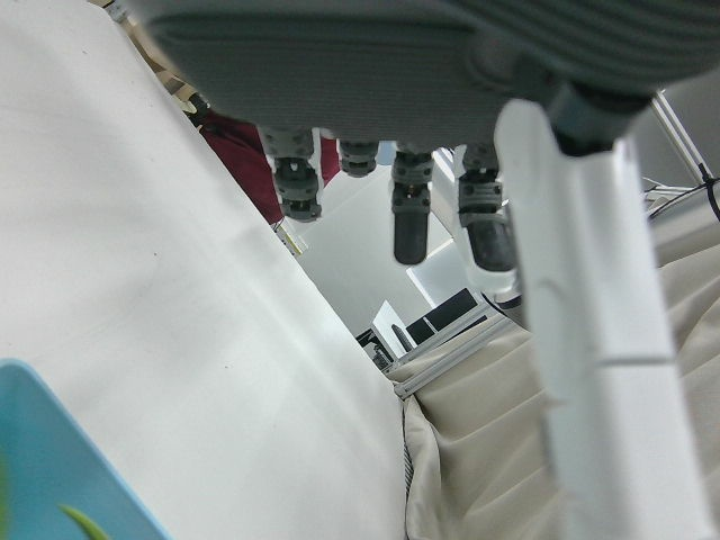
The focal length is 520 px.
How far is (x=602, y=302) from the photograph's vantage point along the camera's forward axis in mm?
79

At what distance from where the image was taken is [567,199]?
82 mm

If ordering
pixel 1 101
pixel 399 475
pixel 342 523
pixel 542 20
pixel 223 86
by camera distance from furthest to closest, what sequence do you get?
pixel 399 475, pixel 342 523, pixel 1 101, pixel 223 86, pixel 542 20

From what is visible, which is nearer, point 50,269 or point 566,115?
point 566,115

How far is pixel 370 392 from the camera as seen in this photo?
1.217 metres

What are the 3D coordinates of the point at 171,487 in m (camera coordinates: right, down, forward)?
(-0.170, 0.197, 0.465)

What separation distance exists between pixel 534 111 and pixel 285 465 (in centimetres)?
65.4

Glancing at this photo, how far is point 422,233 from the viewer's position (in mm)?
230

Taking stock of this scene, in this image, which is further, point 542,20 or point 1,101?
point 1,101

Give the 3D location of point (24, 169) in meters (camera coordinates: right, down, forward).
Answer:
(-0.361, -0.105, 0.556)

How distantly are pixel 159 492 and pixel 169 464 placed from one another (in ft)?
0.114

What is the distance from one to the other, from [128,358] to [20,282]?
0.396 ft

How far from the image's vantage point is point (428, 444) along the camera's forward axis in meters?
1.178

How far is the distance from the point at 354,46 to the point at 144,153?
2.861 feet

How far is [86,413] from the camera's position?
1.407 feet

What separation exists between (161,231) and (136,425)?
34.8cm

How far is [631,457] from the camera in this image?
0.077m

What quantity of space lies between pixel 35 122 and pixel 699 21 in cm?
72.5

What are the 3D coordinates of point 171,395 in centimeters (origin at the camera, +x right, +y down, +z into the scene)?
(-20.0, 13.4, 54.6)

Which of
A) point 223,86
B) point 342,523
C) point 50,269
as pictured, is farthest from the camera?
point 342,523

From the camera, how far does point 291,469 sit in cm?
67.3

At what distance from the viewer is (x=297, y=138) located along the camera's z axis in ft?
0.505

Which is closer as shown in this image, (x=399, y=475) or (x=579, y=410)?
(x=579, y=410)
